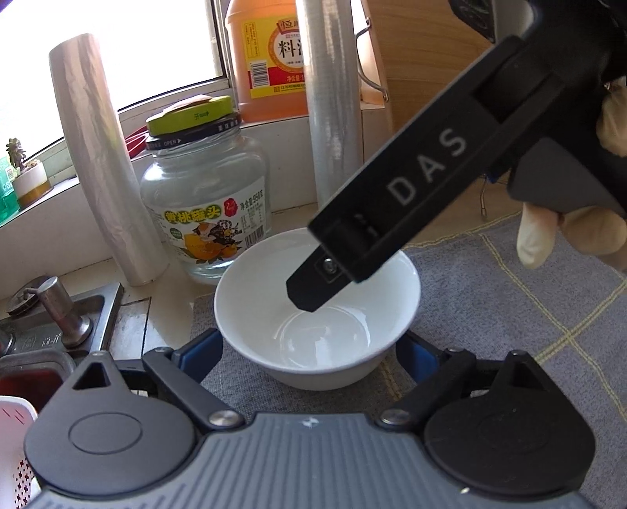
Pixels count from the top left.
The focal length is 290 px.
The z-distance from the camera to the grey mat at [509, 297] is 19 cm.
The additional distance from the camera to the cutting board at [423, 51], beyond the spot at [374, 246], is 17 cm.
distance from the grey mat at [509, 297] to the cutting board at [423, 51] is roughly 26 cm
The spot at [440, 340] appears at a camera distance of 17 cm.
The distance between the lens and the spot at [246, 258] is 18 cm.
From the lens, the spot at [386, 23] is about 22 cm away.
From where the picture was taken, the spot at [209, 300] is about 22 cm away.
